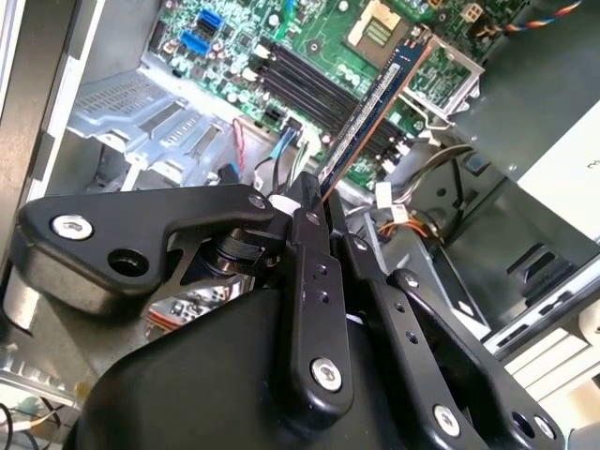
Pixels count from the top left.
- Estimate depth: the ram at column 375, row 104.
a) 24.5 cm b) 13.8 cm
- b
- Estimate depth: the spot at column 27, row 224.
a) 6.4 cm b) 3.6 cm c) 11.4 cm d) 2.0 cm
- a
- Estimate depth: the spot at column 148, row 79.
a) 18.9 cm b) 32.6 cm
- b
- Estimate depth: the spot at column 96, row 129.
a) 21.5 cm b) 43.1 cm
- a
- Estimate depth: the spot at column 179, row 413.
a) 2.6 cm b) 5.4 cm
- b
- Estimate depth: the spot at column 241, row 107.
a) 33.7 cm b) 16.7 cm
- a
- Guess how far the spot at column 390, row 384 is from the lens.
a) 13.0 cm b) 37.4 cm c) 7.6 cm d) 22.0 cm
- c
